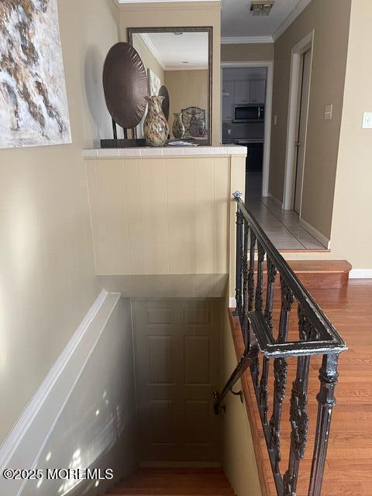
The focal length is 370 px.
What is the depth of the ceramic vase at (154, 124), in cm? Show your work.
Opposite edges: (154, 95), (157, 146)
Actual span ≈ 34.2 cm
Span in pixels = sqrt((157 - 154)^2 + (146 - 95)^2) = 51 px
Depth = focal length * actual span / span in pixels = 370 * 34.2 / 51 = 248.1 cm
